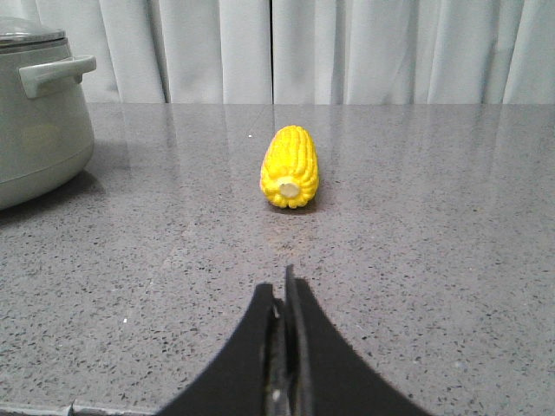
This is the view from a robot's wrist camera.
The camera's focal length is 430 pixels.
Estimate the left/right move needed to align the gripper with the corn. right: 0.8 centimeters
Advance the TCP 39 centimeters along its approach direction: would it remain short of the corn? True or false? false
